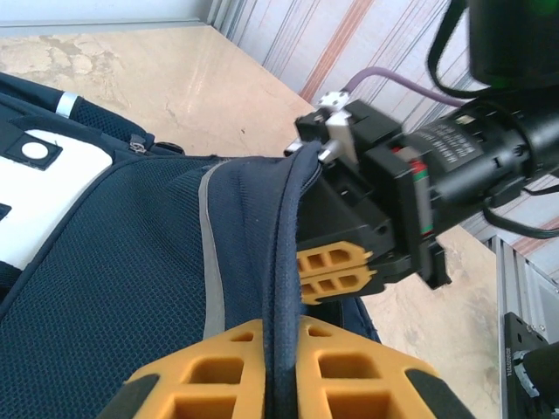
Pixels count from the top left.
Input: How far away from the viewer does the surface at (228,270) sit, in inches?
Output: 6.8 inches.
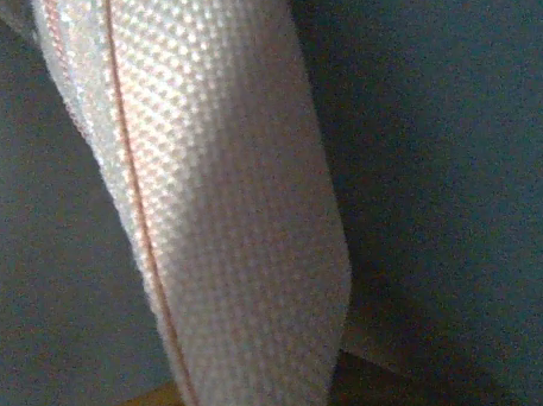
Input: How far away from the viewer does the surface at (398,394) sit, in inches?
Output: 2.8 inches.
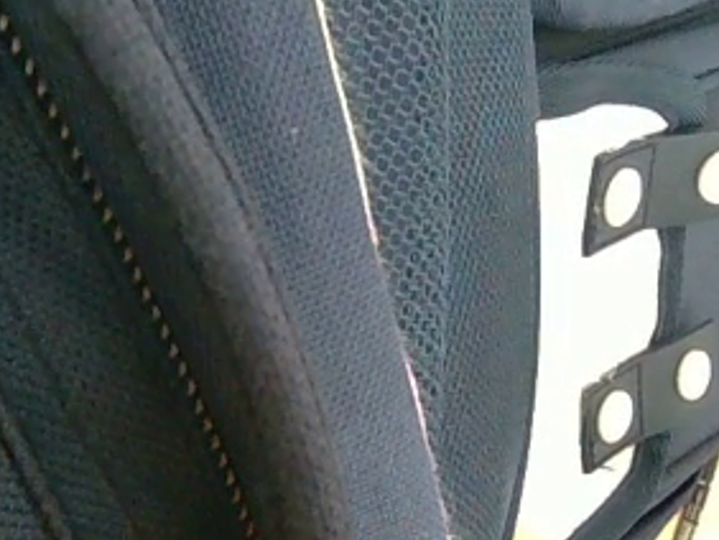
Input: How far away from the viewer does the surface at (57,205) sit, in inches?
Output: 2.7 inches.
